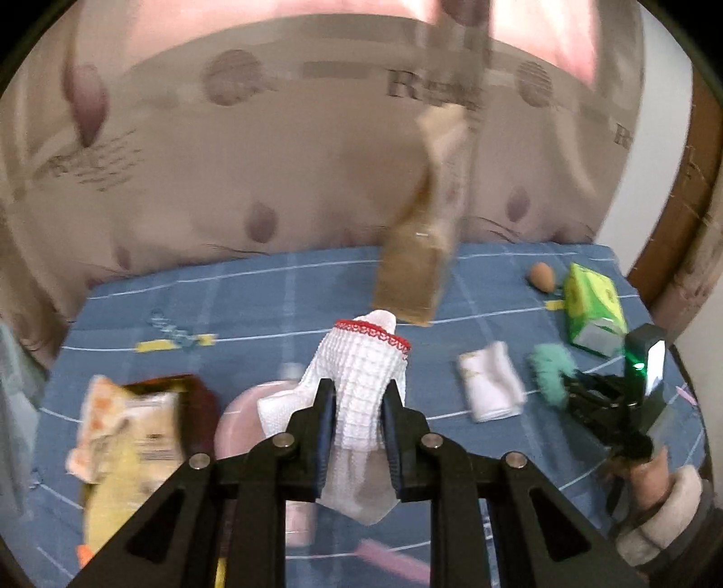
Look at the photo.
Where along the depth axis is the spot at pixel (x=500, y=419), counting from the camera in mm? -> Around 251 mm.
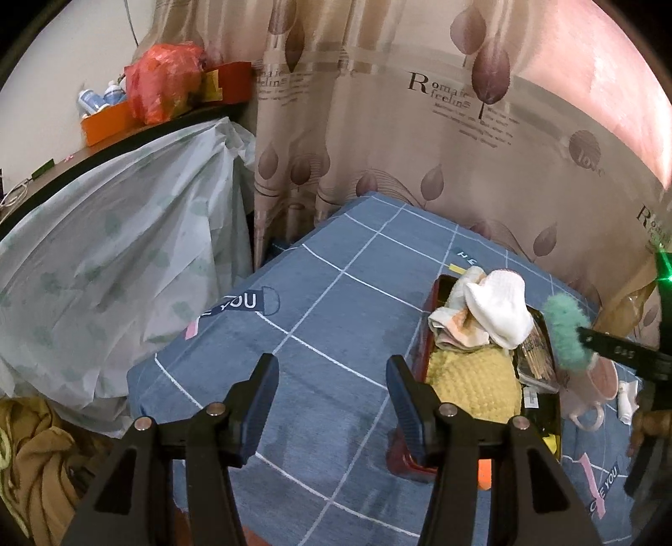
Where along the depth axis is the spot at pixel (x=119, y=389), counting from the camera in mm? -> Around 493 mm.
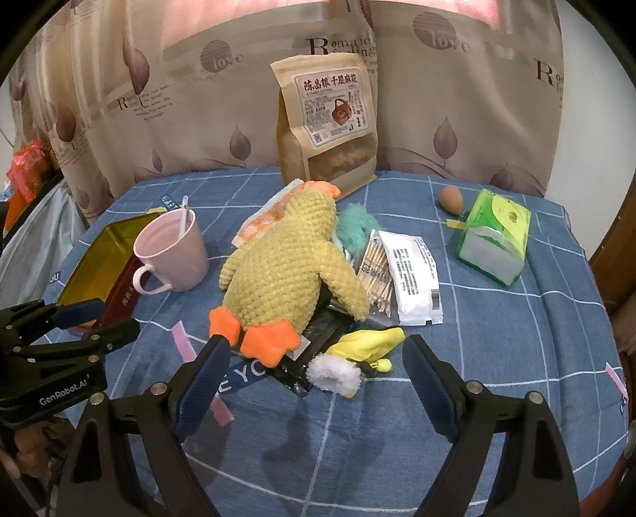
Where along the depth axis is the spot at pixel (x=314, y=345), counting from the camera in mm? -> Around 222 mm.
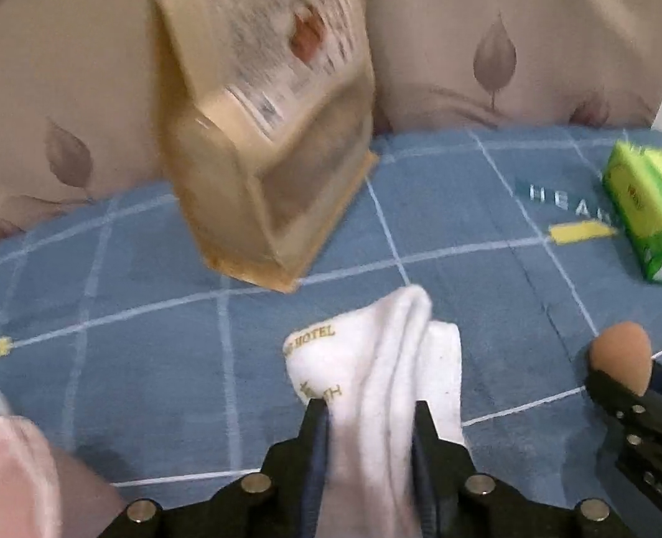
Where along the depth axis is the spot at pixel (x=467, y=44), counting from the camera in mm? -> Around 306 mm.
